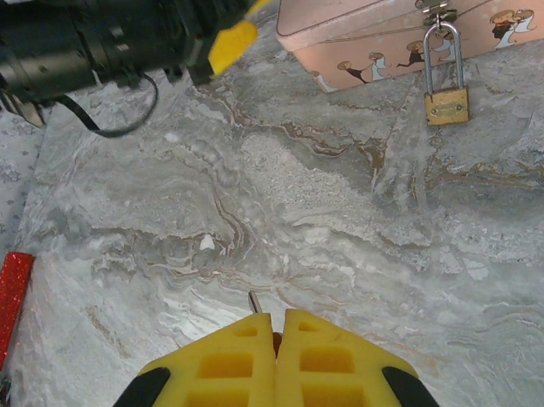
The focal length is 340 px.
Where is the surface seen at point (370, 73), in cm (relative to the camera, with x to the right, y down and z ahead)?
(8.9, -11.8, 30.6)

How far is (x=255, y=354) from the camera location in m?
0.070

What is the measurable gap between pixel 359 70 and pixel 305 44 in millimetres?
58

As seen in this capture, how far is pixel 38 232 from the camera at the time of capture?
620 mm

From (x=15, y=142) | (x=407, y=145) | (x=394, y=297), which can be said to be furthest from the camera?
(x=15, y=142)

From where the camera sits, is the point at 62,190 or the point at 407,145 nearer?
the point at 407,145

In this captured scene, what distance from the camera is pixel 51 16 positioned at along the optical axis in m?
0.193

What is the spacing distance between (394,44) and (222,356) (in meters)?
0.275

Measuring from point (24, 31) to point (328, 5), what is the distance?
8.01 inches

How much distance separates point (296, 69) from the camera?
37.8 centimetres

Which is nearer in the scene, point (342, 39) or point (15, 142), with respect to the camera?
point (342, 39)

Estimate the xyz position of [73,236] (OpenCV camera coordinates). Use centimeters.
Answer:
(-31.9, 5.3, 54.5)

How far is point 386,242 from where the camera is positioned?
0.884 feet

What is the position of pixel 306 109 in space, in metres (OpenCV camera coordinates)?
(0.036, -0.098, 0.354)

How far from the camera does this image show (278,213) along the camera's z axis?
0.335 m

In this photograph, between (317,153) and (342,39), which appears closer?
(342,39)

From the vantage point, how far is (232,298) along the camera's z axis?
13.24 inches

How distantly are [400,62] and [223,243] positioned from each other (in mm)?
241

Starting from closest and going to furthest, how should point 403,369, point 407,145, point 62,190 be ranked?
point 403,369 → point 407,145 → point 62,190

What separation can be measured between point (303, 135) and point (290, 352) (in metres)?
0.295

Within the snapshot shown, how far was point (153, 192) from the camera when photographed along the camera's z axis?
460 mm

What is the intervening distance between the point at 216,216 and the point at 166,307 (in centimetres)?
11.7

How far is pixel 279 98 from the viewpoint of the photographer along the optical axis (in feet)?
1.245
